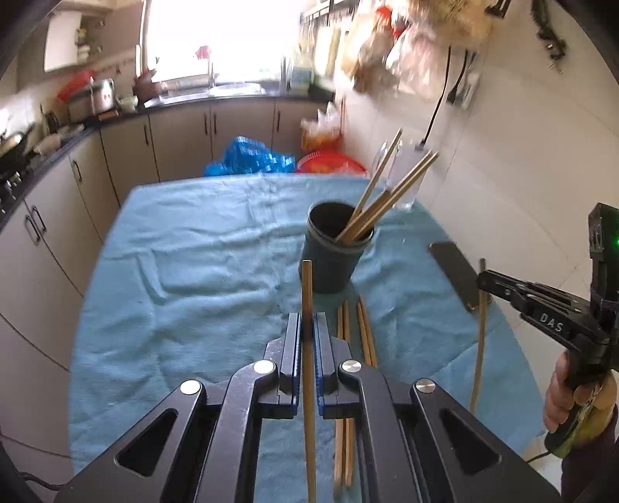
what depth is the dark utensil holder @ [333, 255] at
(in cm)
about 26.8 cm

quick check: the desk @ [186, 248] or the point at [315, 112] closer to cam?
the desk @ [186, 248]

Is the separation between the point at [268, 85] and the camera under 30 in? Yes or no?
no

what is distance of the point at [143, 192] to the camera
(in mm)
about 433 mm

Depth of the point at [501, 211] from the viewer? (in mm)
about 428 mm

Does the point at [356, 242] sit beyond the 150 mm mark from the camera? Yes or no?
yes

